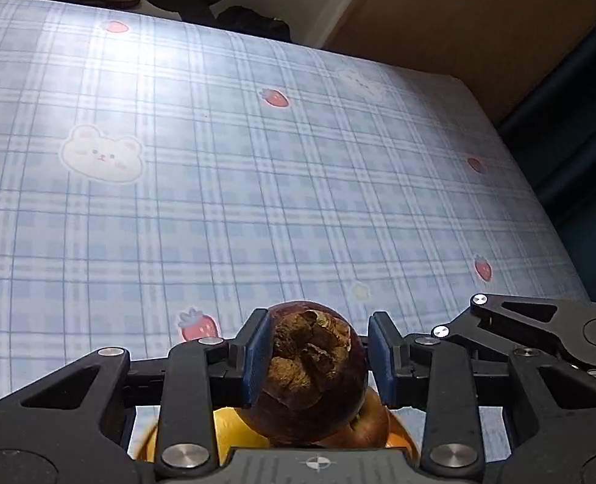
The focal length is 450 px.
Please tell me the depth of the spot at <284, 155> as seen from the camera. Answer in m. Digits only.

0.393

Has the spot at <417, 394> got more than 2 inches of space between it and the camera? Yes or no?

Yes.

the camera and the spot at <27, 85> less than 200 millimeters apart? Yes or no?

No.

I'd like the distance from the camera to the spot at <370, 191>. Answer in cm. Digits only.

41.7

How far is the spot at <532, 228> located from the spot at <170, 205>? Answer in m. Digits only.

0.433

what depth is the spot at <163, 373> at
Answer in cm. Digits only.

9.5

